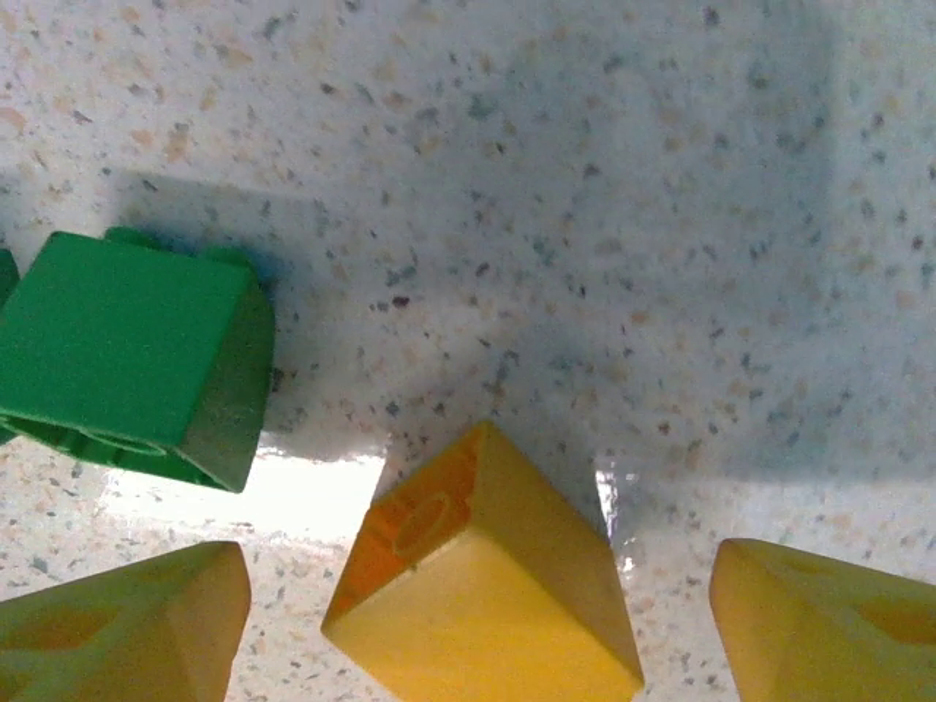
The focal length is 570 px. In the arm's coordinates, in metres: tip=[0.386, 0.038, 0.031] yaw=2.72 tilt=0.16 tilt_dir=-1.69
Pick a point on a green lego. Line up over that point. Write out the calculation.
Green lego: at (138, 344)
Spot straight below the gripper: (478, 569)
Offset right in the image ≈ -0.048 m
Offset up in the image ≈ 0.040 m
Image right, in the arm's axes = (cos(yaw), sin(yaw)) = (cos(2.72), sin(2.72)) = (-0.912, 0.409)
Image up, in the arm's axes = (-sin(yaw), cos(yaw)) = (-0.409, -0.912)
Move = offset right × image right + offset up × image up = -0.048 × (-0.912, 0.409) + 0.040 × (-0.409, -0.912) = (0.027, -0.056) m
New position = tip + move = (0.386, 0.038) + (0.027, -0.056) = (0.413, -0.018) m
Distance to move = √(0.027² + (-0.056)²) = 0.062 m
Lined up to begin with (within 0.02 m)? 0.062 ≥ 0.02, so no
